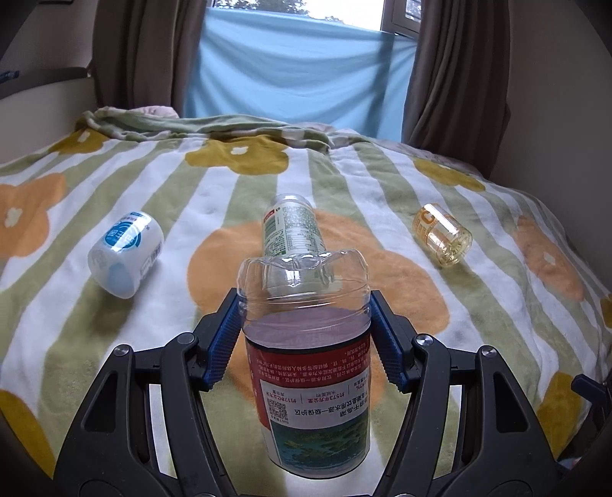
[INFO] camera-to-cup at x=306, y=367 distance: 7.8 cm
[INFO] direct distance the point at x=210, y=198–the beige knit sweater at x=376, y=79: Not in this picture
[INFO] the point at x=379, y=315 ↔ the point at x=259, y=376 distance: 5.7 cm
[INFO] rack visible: No
[INFO] nearer to lens (the point at x=275, y=239 / the point at x=238, y=168): The point at x=275, y=239
